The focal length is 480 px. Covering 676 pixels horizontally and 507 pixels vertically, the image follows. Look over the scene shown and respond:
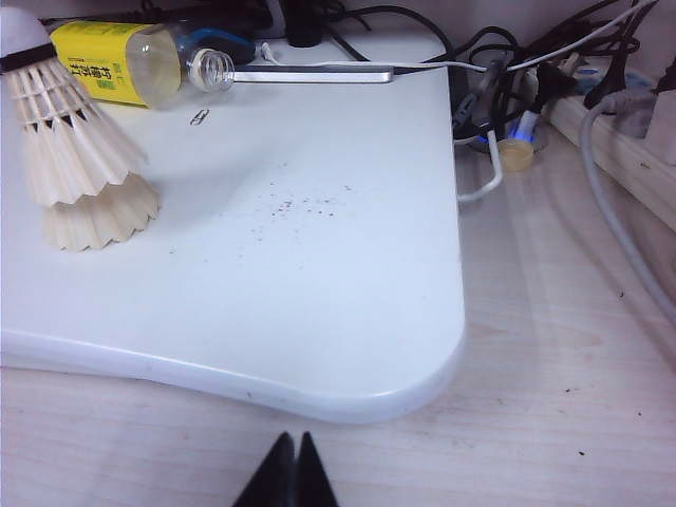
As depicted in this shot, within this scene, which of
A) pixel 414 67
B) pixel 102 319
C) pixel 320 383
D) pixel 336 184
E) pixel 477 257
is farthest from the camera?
pixel 414 67

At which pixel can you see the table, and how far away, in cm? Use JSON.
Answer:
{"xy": [317, 275], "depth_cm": 23.4}

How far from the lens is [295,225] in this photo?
26.7cm

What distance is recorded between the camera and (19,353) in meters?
0.223

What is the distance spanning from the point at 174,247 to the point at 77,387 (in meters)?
0.095

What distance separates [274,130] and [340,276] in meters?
0.170

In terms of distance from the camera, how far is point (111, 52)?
1.215 ft

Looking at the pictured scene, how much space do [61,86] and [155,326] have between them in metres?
0.121

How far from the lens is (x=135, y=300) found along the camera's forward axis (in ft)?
0.750

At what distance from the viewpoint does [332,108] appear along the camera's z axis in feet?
1.257

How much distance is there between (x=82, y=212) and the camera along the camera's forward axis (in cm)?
24.4

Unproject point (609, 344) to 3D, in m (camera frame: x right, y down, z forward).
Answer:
(0.144, 0.050, 0.262)

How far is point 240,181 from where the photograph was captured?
30.6 cm

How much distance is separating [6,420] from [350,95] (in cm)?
32.1

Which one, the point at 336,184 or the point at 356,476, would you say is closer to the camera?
the point at 356,476

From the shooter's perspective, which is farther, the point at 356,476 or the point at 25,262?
the point at 25,262

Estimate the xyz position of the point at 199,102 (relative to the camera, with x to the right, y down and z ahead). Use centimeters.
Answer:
(-12.1, -12.4, 40.3)

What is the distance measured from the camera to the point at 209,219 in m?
0.276
